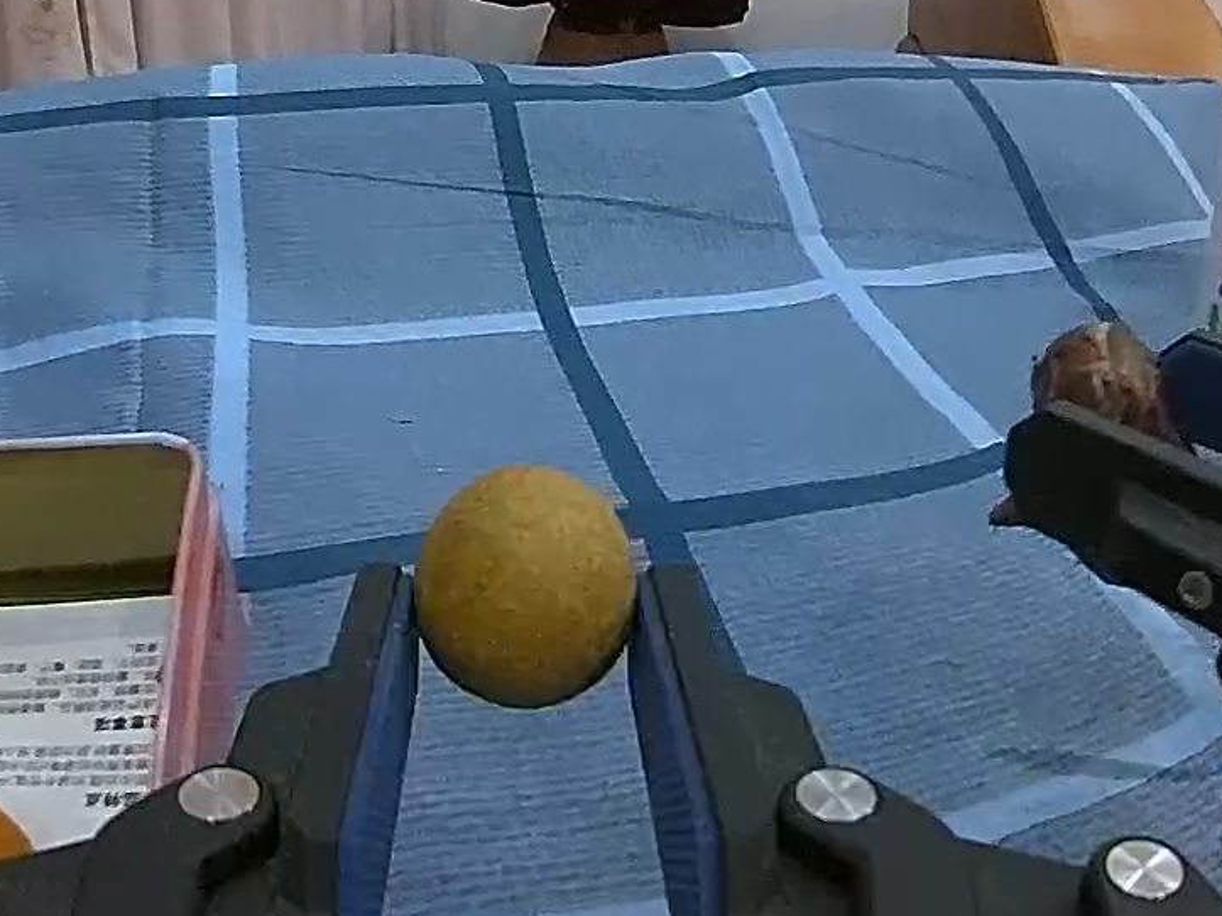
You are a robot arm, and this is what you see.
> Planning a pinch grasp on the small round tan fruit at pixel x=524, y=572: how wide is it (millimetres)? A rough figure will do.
~24 mm
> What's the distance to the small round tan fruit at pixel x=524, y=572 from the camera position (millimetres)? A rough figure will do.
~108 mm
